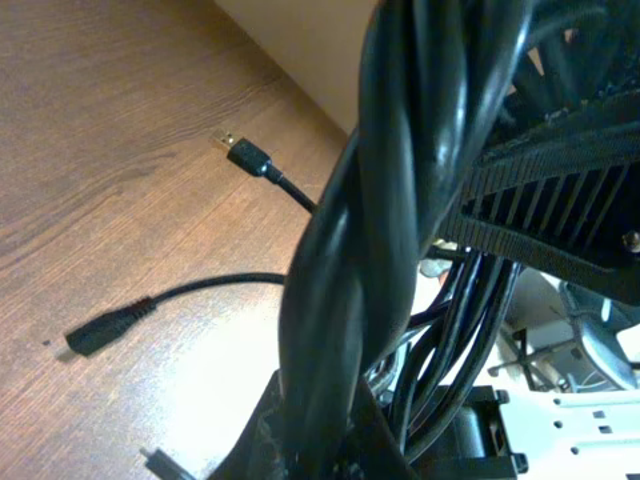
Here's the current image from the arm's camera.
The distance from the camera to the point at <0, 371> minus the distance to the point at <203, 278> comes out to -146 millimeters.
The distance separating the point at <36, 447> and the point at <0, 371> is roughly 55 millimeters.
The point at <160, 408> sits 340 millimeters from the camera.
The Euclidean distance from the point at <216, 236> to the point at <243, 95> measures 284 millimeters.
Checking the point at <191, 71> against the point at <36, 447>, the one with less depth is the point at <36, 447>.
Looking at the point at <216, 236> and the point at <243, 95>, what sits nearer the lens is the point at <216, 236>.
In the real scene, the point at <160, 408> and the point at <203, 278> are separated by 133 millimeters, point to point.
